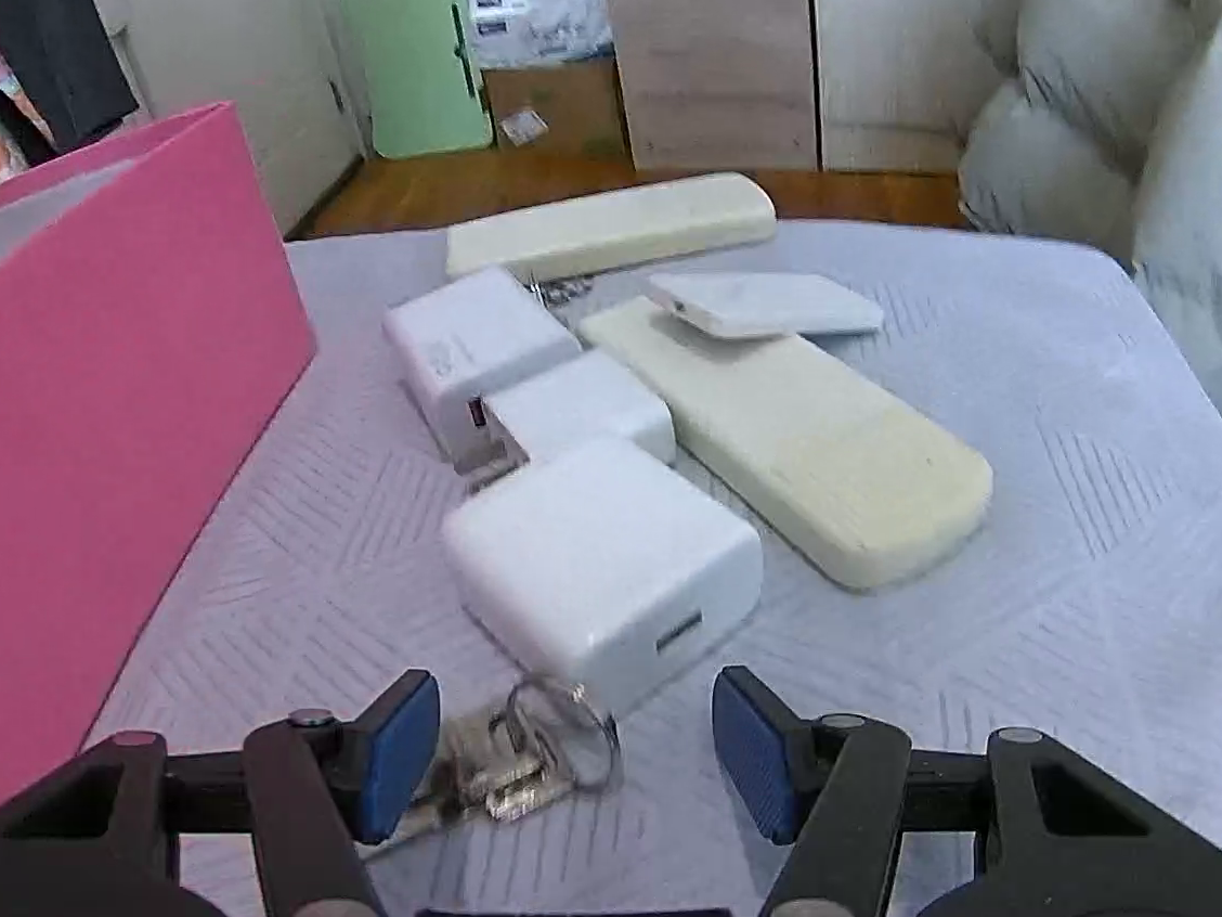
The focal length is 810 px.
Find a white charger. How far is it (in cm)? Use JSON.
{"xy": [605, 569], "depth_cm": 16.3}
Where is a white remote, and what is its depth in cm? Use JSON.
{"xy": [725, 305], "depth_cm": 23.6}
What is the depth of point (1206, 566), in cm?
16.6
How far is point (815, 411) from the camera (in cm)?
21.0
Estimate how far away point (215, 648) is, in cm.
20.3
